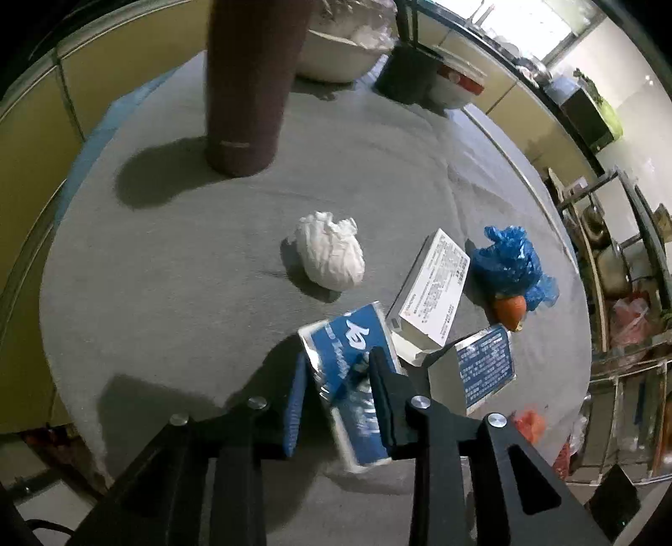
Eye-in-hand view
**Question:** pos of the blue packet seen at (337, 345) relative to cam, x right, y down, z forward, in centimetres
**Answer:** 0.1, 2.9, 12.9

